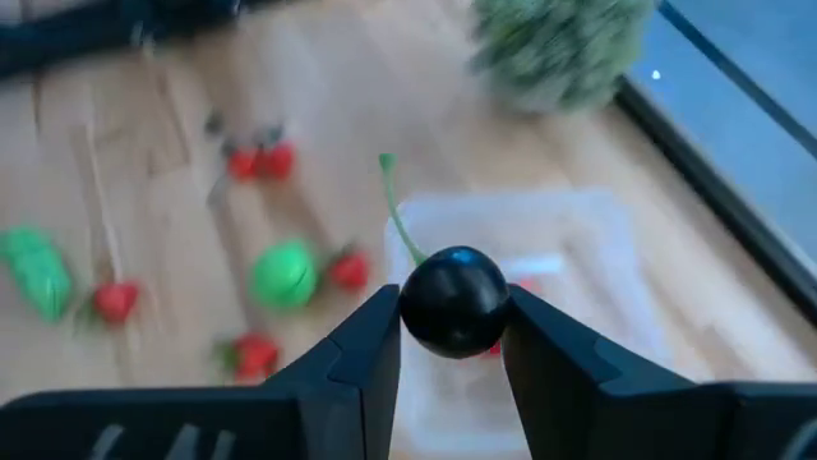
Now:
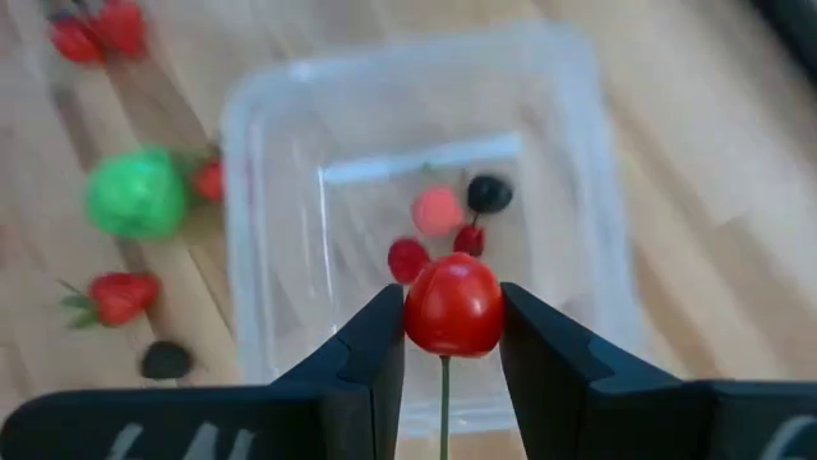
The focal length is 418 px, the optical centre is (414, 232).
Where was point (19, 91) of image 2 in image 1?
[183, 196]
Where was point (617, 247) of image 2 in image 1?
[637, 341]
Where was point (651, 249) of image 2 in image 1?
[661, 344]
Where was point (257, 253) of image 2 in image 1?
hidden
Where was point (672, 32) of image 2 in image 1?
[653, 201]
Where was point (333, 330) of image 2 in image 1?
[425, 397]
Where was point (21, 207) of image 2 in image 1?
[166, 282]
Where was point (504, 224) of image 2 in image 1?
hidden
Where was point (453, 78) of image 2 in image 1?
[513, 217]
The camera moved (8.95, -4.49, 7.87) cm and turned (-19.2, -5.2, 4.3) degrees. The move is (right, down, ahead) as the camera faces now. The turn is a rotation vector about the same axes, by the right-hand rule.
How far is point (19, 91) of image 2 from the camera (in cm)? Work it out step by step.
Same point in image 1: (183, 196)
Lens distortion: small
With the camera's turn undone = (183, 196) rotated by (19.2, 5.2, -4.3) degrees = (207, 68)
Shift in x = 207 - 19 = 188 px
Pixels from centre = 207 - 414 = -207 px
Depth = (focal length * move right - pixels from centre * move ahead) / shift = (418 * 8.95 - (-207) * 7.87) / 188 = (3741.1 - (-1629.09)) / 188 = 5370.19 / 188 = 28.6 cm
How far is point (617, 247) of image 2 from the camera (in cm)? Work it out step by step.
Same point in image 1: (637, 341)
Lens distortion: small
With the camera's turn undone = (637, 341) rotated by (19.2, 5.2, -4.3) degrees = (685, 182)
Shift in x = 685 - 617 = 68 px
Pixels from centre = 685 - 414 = 271 px
Depth = (focal length * move right - pixels from centre * move ahead) / shift = (418 * 8.95 - 271 * 7.87) / 68 = (3741.1 - 2132.77) / 68 = 1608.33 / 68 = 23.7 cm
